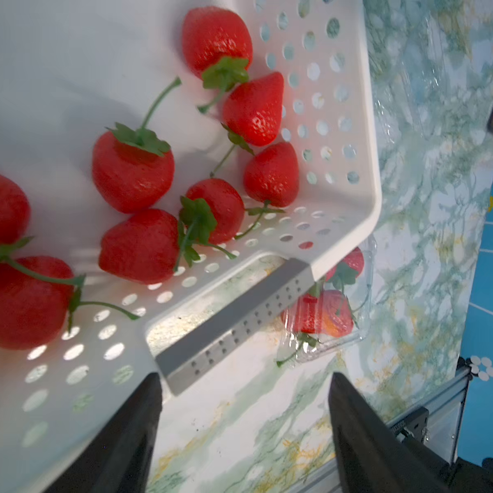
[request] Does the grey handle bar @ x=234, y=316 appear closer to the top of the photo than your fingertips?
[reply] yes
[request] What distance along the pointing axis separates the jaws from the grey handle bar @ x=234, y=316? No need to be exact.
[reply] approximately 3 cm
